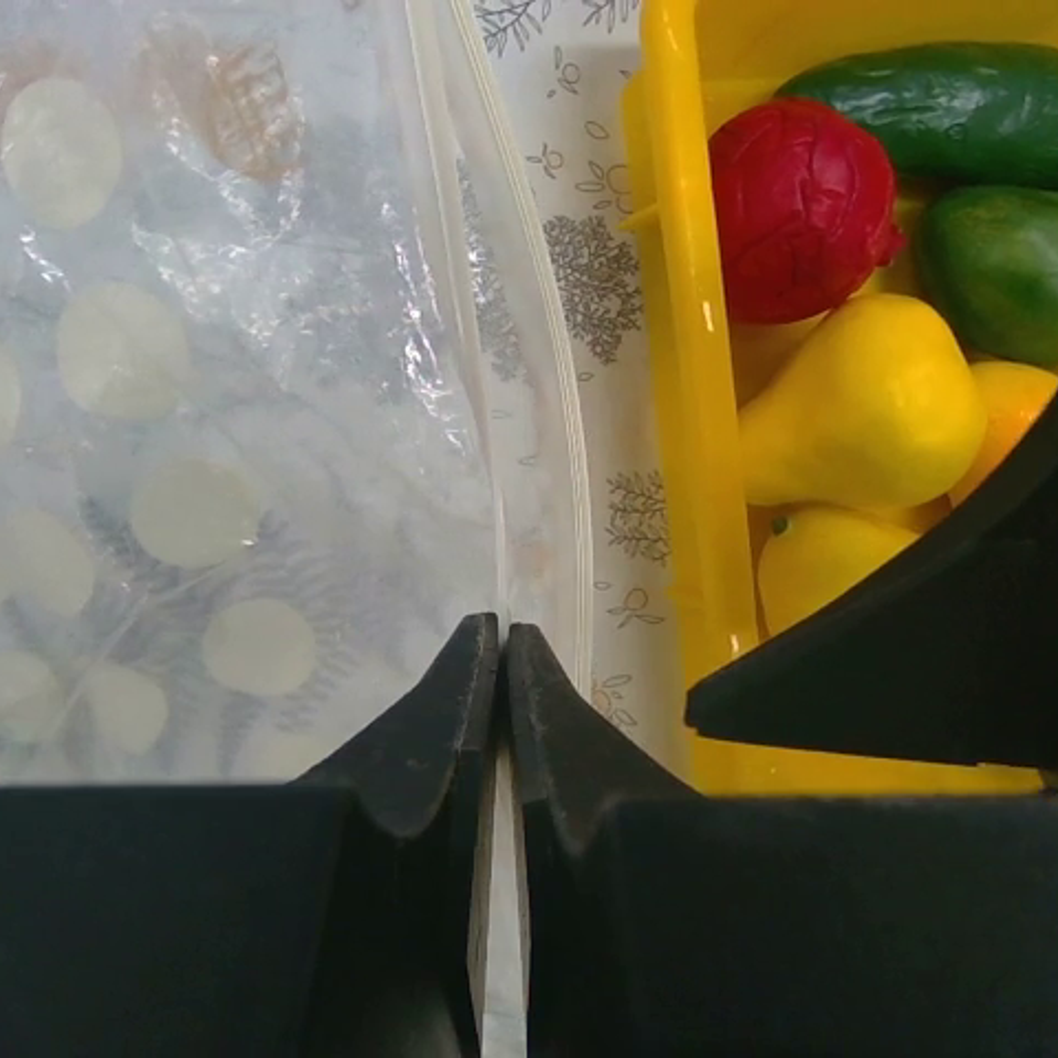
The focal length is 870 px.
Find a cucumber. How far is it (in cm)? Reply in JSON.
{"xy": [1028, 115], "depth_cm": 28.0}
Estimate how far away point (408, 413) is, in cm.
28.3
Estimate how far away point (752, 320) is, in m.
0.269
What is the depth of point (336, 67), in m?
0.264
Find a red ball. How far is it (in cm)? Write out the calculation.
Location: (803, 181)
Edges: (794, 100), (819, 312)
Size in the image = sqrt((819 - 794)^2 + (312 - 100)^2) = 213 px
Real size: about 6.0 cm
Depth = focal length * real size / size in the image = 870 * 6.0 / 213 = 24.5 cm
